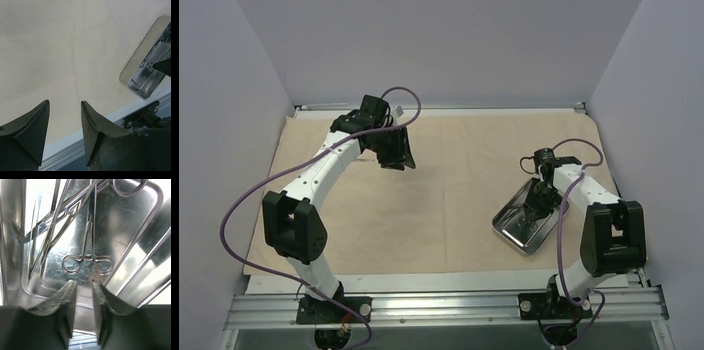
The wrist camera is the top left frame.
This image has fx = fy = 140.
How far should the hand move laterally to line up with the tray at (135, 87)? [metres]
0.229 m right or so.
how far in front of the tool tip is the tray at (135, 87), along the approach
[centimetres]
It's 22.9 cm.
